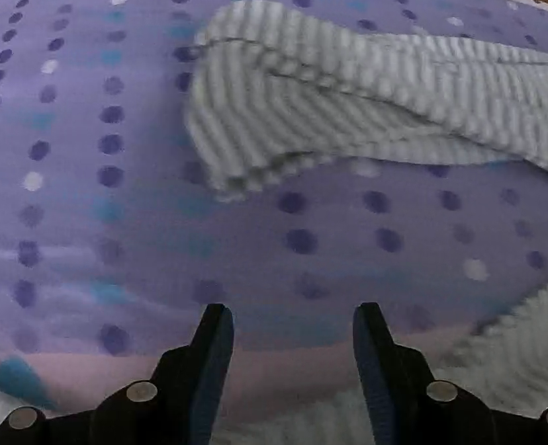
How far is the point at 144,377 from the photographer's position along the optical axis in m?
0.148

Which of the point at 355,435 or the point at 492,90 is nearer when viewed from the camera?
the point at 355,435

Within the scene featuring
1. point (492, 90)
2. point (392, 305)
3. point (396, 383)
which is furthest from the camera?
point (492, 90)

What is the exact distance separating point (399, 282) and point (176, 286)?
9.6 centimetres

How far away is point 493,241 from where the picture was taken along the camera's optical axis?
18.6cm

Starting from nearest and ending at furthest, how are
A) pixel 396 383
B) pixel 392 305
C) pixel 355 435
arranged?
1. pixel 396 383
2. pixel 355 435
3. pixel 392 305

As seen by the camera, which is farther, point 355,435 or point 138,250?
point 138,250

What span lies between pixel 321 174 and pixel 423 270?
0.217ft

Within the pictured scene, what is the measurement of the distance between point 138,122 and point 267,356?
0.130m

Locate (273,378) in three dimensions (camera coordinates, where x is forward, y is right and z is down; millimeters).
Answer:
(152, -1, 61)

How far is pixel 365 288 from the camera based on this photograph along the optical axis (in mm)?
171

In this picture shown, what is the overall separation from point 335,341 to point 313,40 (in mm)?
149

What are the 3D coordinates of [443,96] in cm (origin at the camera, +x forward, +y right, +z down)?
(20.6, 9.5, -7.0)

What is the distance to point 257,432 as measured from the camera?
137 millimetres

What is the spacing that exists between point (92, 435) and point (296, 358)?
4.07 inches

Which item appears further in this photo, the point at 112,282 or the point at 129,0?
the point at 129,0

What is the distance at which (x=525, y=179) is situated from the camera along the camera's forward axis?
0.679 feet

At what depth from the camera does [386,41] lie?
8.81 inches

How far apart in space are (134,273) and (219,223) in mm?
43

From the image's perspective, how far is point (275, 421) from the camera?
0.140 metres

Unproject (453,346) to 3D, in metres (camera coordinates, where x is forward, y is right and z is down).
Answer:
(0.161, 0.078, 0.056)

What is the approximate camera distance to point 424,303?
6.68 inches

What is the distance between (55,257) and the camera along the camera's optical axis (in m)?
0.165
